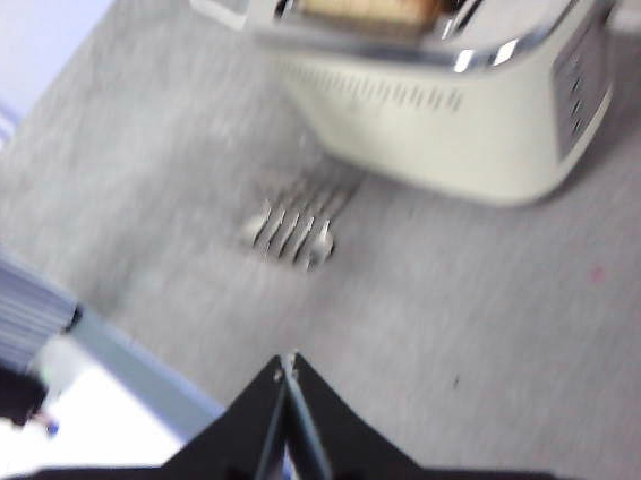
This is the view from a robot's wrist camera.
tool-frame move to the toaster at pixel (449,102)	right 10.3 cm, up 5.3 cm and forward 24.3 cm
